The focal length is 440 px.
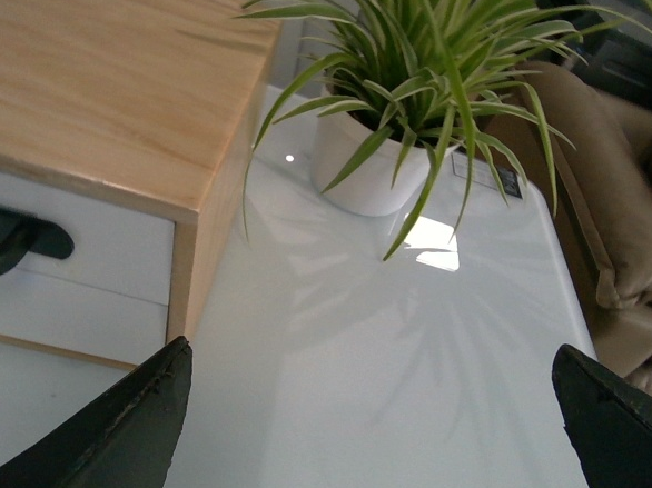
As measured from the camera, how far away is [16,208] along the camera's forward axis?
22.6 cm

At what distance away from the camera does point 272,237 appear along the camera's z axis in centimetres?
51.8

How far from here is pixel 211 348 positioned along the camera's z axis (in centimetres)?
40.5

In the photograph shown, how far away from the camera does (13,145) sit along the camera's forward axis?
8.20 inches

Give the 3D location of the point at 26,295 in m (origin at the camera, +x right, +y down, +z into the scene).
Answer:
(-0.189, 0.032, 0.281)

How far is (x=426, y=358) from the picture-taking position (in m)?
0.473

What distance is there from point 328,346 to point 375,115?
0.806 feet

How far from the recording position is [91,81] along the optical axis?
0.255 meters

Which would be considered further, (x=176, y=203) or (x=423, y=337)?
(x=423, y=337)

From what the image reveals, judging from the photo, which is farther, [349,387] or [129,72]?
[349,387]

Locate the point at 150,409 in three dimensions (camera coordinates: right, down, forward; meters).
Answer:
(-0.032, 0.030, 0.079)

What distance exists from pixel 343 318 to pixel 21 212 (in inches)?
12.44

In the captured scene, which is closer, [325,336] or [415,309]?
[325,336]

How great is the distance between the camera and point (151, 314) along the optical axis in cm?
28.3

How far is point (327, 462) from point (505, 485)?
0.177 m

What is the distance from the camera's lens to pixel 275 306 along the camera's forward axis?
45.8 cm

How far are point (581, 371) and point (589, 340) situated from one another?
58.3cm

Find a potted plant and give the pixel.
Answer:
[366, 160]
